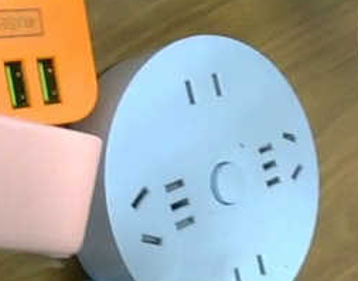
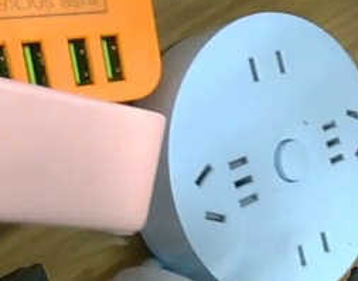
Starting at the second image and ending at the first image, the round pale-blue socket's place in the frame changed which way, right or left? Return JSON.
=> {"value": "left"}
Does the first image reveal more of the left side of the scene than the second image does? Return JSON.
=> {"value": "no"}
